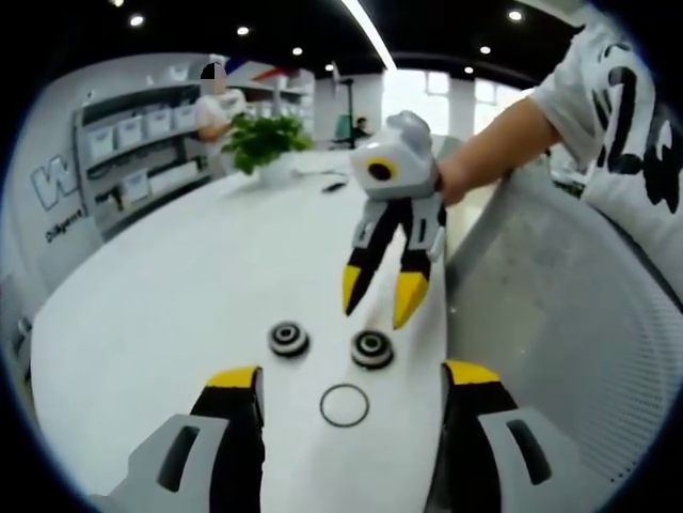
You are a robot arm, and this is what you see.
**Of point (477, 167) and point (352, 364), is the latter farther from the camera? Return JSON.**
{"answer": false}

**Estimate the distance from the camera to point (300, 422). Measure in millimetres. Return JSON.**
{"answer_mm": 163}

**Depth of point (467, 124) from the viewer (millimetres)? Return JSON.**
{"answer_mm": 3751}

**What depth would a depth sensor at the camera report for point (412, 269) (millimetres)? Return JSON.**
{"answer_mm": 191}

**What depth does the camera see point (187, 155) at (millimetres)? Return JSON.**
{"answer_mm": 2095}

**Depth estimate for point (254, 246), please. Measure in millimetres. Return JSON.**
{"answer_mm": 429}

**How much distance lies between point (254, 246) and point (352, 364), point to point (millimetres)? Return JSON.**
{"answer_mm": 319}

**How far are point (467, 124) and point (412, 269) from each other (millimetres)? Return JSON.**
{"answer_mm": 5284}

